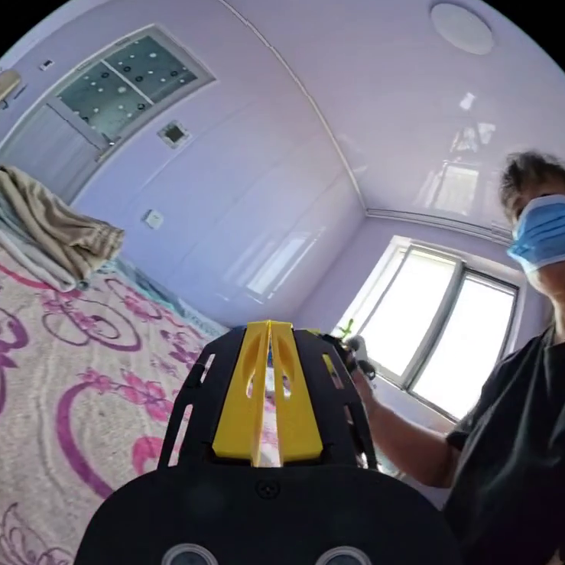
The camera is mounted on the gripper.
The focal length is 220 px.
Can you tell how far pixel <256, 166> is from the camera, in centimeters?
Maybe 257cm.

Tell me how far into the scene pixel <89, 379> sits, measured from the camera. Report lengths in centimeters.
Pixel <89, 379> sits about 29cm away.

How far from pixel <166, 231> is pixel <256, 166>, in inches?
Roughly 54in in a straight line.

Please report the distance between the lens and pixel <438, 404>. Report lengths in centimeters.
I'd estimate 191cm.

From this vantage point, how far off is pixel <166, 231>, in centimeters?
212cm from the camera.

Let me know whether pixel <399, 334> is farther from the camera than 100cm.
yes

